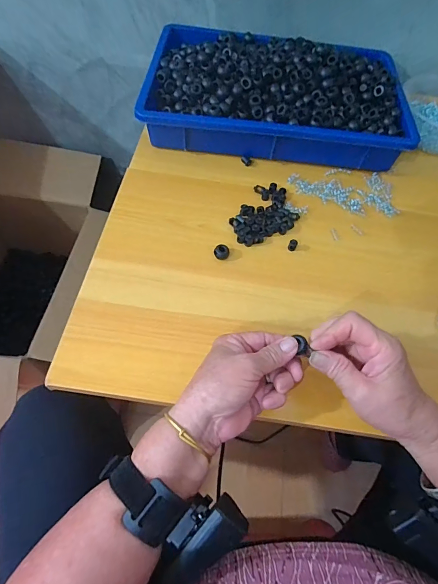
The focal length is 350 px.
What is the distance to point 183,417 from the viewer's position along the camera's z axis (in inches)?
10.52

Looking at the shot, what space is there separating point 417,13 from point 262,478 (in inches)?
34.93

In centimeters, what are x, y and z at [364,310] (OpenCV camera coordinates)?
(16.2, 2.1, 39.2)

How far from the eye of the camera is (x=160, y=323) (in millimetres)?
370

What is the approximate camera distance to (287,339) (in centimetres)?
30.3

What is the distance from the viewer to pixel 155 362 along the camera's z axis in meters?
0.346

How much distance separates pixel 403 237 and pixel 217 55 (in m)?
0.357

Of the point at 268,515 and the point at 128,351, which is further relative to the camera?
the point at 268,515

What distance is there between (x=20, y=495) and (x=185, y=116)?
464 millimetres

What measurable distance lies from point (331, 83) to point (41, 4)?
50.8 centimetres

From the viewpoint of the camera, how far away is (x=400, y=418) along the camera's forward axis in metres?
0.262

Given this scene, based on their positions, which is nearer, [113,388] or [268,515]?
[113,388]

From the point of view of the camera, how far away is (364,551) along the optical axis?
301mm

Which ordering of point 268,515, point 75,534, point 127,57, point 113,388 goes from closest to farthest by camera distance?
point 75,534
point 113,388
point 127,57
point 268,515

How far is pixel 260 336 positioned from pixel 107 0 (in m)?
0.622

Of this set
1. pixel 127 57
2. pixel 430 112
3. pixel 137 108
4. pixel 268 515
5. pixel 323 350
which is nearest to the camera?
pixel 323 350

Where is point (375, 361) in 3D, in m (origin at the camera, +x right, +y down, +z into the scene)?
(0.121, 0.054, 0.272)

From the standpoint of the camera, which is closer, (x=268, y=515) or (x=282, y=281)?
(x=282, y=281)

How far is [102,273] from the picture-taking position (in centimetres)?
38.9

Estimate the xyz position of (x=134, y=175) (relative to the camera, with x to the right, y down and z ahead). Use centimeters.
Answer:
(-11.3, -15.5, 46.9)

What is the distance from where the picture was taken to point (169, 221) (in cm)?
43.6

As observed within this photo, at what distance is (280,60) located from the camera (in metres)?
0.479

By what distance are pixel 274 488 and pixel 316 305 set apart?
0.549 m
